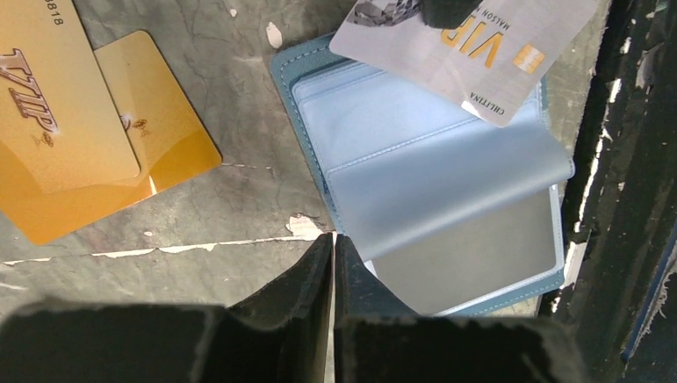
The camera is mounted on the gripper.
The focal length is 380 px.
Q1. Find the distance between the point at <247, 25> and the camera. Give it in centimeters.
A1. 14 centimeters

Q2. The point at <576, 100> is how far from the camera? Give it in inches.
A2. 6 inches

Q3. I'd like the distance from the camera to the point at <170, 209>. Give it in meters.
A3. 0.16 meters

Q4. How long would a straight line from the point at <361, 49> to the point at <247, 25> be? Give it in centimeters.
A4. 4 centimeters

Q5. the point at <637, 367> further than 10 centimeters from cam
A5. yes

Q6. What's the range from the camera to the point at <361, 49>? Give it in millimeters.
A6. 126 millimeters

